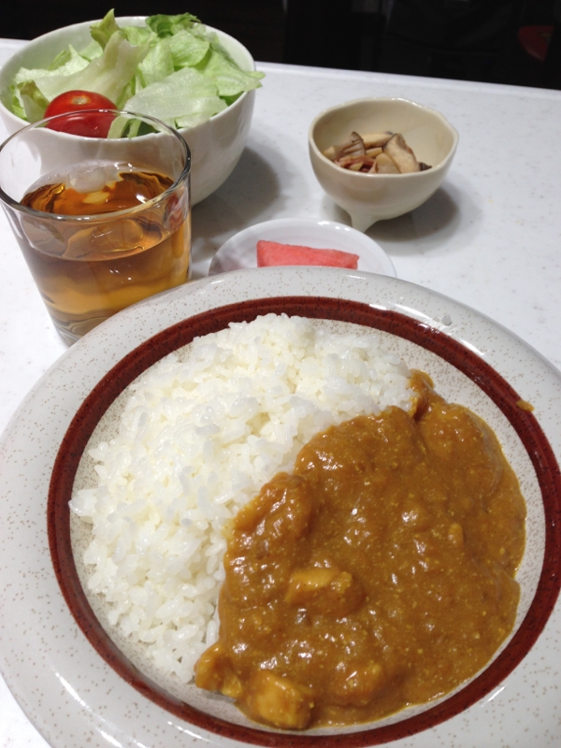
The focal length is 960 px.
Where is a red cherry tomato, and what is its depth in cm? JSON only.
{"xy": [79, 119], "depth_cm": 47.3}
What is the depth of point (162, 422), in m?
0.428
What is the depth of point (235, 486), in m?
0.401
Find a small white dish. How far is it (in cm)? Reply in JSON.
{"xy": [304, 237], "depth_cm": 52.8}
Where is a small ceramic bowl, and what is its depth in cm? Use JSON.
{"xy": [382, 186], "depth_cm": 51.4}
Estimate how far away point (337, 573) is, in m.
0.376
